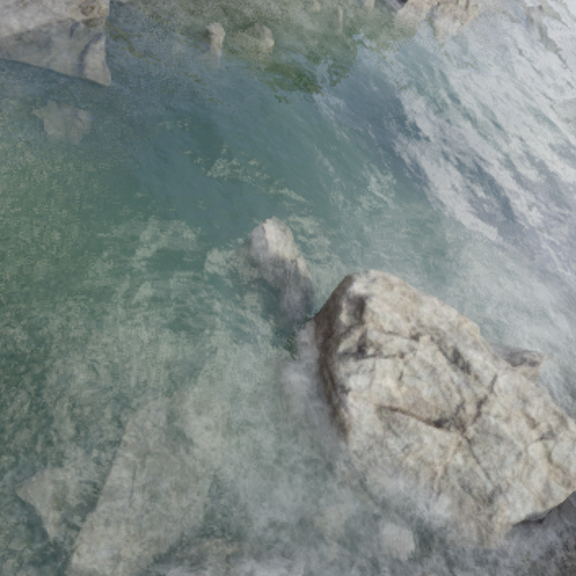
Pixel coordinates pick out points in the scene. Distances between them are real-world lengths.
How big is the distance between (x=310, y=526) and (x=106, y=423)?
4782mm

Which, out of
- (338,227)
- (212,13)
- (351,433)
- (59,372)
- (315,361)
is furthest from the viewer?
(212,13)

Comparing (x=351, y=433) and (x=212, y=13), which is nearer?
(x=351, y=433)

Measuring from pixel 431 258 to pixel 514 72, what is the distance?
1812 cm

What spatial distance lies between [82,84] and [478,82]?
2191 cm

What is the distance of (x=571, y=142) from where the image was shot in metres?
30.6

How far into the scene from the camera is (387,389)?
11690 mm

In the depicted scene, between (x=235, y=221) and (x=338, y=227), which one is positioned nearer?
(x=235, y=221)

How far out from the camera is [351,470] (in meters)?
12.0

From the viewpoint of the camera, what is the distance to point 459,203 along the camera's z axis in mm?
22670

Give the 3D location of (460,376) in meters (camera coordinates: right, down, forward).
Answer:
(3.63, 1.87, 12.14)

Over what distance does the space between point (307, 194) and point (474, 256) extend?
24.0 ft

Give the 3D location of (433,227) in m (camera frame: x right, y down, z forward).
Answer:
(5.35, -2.37, 20.86)

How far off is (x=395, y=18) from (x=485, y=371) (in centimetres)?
2141

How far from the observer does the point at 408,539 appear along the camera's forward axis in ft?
38.7

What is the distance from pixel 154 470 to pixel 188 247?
20.0ft

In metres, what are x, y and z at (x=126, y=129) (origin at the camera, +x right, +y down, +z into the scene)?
(-4.83, -4.71, 14.71)

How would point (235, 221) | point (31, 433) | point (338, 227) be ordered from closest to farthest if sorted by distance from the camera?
1. point (31, 433)
2. point (235, 221)
3. point (338, 227)

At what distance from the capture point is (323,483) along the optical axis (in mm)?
12211

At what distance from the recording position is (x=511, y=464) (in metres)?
12.3

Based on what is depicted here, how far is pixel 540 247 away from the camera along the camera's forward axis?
76.1 ft

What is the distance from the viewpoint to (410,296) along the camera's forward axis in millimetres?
12470

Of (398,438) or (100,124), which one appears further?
(100,124)
